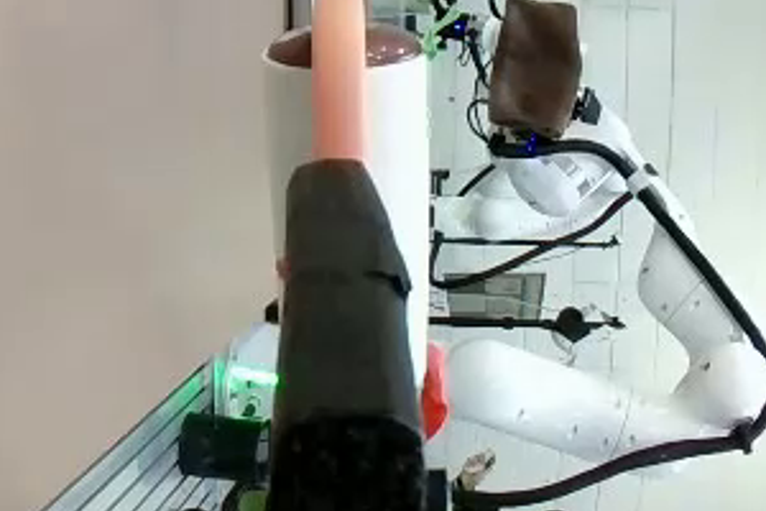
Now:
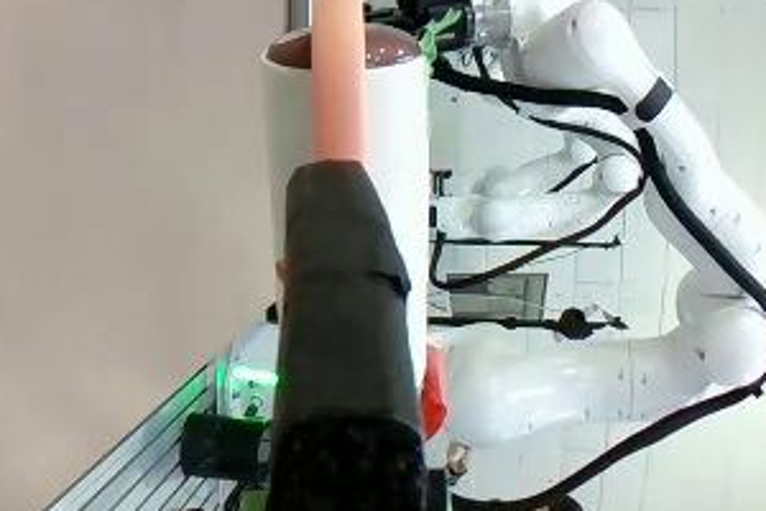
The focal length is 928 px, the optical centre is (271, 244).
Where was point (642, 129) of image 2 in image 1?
moved
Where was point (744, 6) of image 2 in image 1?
[742, 6]
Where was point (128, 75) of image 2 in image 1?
[127, 74]
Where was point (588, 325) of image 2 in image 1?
[586, 325]
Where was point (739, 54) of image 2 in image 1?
[737, 55]
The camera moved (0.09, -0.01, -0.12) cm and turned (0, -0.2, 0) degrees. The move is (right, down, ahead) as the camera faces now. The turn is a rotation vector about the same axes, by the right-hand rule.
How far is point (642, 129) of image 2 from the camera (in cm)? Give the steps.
In image 1: it moved, so can't triangulate
Estimated depth ~ 91.0 cm
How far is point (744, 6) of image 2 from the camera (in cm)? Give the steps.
In image 1: (742, 6)
Lens distortion: too large to triangulate
Estimated depth ~ 356.2 cm
